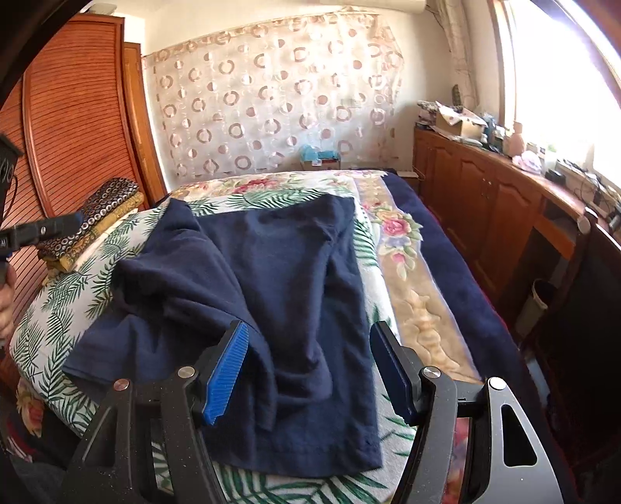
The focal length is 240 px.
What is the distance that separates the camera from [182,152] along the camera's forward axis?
6.044 ft

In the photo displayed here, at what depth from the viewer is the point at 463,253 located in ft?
4.202

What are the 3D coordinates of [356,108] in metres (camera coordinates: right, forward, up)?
(0.367, 1.619, 1.254)

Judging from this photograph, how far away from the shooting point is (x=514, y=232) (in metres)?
0.810

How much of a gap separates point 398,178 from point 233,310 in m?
1.337

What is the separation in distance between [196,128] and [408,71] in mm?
1866

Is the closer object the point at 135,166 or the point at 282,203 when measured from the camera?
the point at 282,203

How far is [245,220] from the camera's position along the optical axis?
33.7 cm

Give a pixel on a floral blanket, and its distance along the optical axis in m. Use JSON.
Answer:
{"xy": [408, 271], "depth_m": 0.632}

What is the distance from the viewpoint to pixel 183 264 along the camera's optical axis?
0.728 ft

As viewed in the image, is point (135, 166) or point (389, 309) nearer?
point (389, 309)

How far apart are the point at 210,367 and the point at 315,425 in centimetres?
9.5

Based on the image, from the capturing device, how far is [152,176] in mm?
1806

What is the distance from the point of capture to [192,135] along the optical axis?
1755 millimetres

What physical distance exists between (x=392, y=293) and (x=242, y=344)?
0.519m

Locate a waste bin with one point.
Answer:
(540, 299)

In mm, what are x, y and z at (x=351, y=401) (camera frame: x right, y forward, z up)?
(28, 144, -91)

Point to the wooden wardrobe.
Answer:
(78, 116)

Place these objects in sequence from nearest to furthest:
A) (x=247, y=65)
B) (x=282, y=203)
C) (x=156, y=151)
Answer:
(x=282, y=203) < (x=247, y=65) < (x=156, y=151)

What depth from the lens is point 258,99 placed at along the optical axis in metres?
1.596

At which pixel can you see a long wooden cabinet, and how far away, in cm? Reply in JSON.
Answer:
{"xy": [485, 202], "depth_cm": 99.9}
